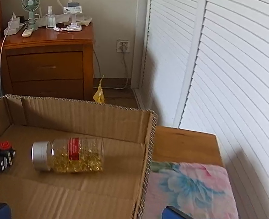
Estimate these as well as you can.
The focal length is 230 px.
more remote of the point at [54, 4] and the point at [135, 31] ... The point at [135, 31]
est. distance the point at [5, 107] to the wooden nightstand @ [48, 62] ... 0.769 meters
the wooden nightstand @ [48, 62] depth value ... 1.068 meters
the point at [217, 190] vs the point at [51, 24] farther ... The point at [51, 24]
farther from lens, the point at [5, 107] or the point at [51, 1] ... The point at [51, 1]
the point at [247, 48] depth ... 0.454 meters
